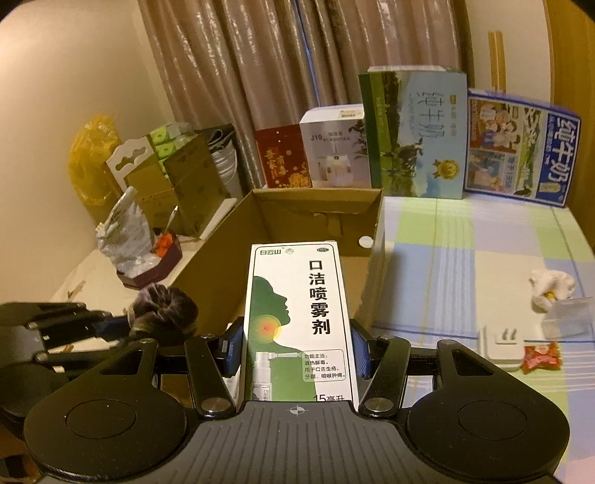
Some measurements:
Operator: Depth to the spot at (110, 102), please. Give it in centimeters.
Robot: 121.6
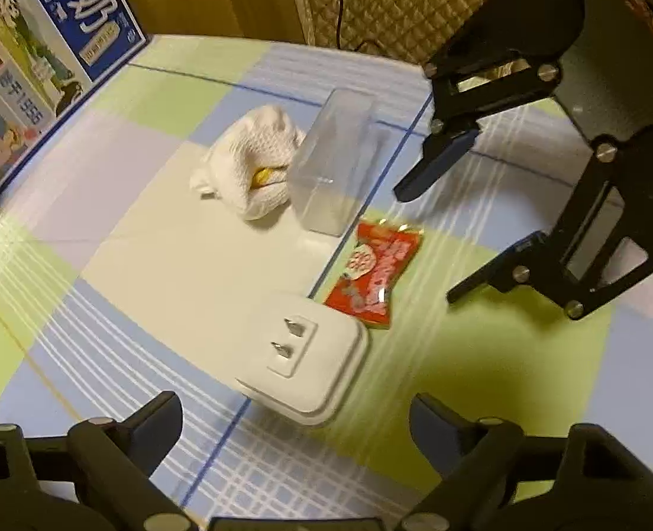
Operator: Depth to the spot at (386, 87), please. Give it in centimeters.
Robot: 34.4
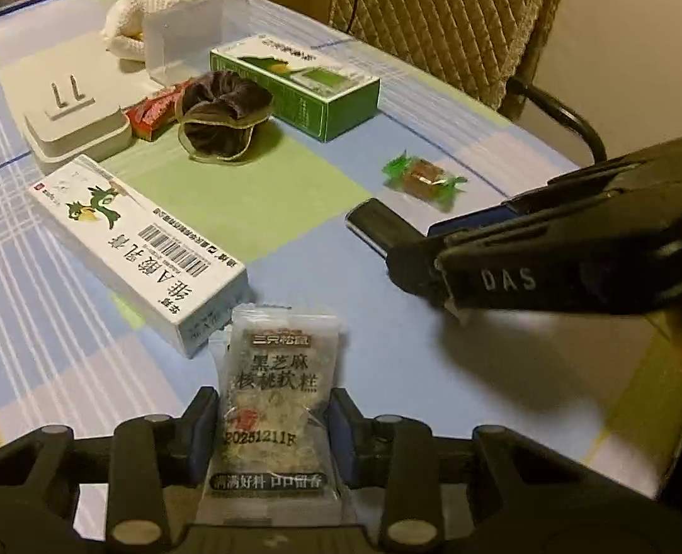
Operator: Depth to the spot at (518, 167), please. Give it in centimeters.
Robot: 30.3
